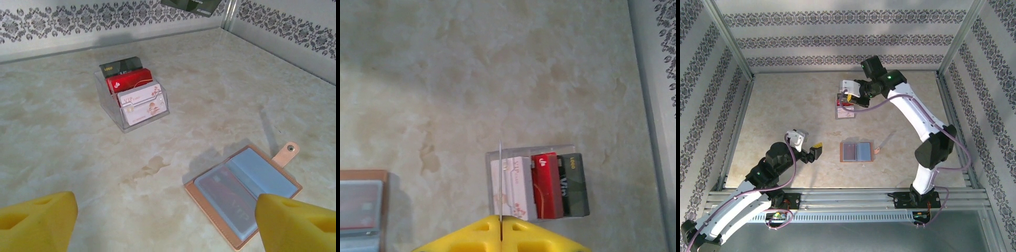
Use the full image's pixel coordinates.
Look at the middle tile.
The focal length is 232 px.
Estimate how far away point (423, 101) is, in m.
0.345
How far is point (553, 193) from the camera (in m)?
0.307
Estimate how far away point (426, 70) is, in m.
0.355
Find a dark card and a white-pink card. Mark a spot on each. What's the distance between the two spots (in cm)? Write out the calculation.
Dark card: at (571, 182), depth ≈ 31.8 cm
White-pink card: at (516, 186), depth ≈ 31.7 cm
Offset across the image ≈ 7.7 cm
Depth offset = 31.8 − 31.7 = 0.1 cm
Distance = √(offset across the image² + depth offset²) = √(7.7² + 0.1²) = 7.7 cm
